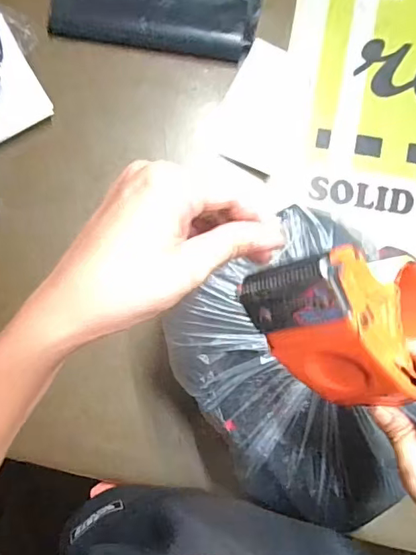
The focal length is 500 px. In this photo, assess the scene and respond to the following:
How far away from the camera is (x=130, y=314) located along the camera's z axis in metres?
0.23

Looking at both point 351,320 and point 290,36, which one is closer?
point 351,320

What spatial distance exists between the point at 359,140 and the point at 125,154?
0.30m

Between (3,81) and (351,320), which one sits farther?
(3,81)

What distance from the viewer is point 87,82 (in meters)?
0.68

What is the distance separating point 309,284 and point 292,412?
0.767 feet

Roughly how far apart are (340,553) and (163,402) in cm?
31.2

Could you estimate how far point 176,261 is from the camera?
23.9 cm

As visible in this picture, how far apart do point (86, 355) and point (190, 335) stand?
20.3 centimetres

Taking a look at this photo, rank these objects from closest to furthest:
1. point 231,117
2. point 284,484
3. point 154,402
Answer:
point 284,484
point 154,402
point 231,117

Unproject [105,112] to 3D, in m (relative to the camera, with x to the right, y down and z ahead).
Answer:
(-0.134, -0.206, 0.679)

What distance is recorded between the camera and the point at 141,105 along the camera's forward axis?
685mm

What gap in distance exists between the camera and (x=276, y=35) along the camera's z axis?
2.339 ft

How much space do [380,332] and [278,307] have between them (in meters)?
0.06

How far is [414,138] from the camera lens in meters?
0.70

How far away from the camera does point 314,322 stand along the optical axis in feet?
0.89

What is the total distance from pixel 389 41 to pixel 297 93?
13.3 centimetres

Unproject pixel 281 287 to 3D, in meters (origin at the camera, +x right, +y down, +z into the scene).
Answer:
(0.038, 0.007, 0.270)

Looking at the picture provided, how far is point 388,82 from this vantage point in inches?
28.04

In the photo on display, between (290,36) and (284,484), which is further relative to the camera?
(290,36)

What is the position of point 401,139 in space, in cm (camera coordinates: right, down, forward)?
(24.3, -16.8, 69.7)

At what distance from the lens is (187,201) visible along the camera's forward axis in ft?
0.78

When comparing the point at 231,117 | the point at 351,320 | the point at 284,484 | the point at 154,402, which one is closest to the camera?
the point at 351,320
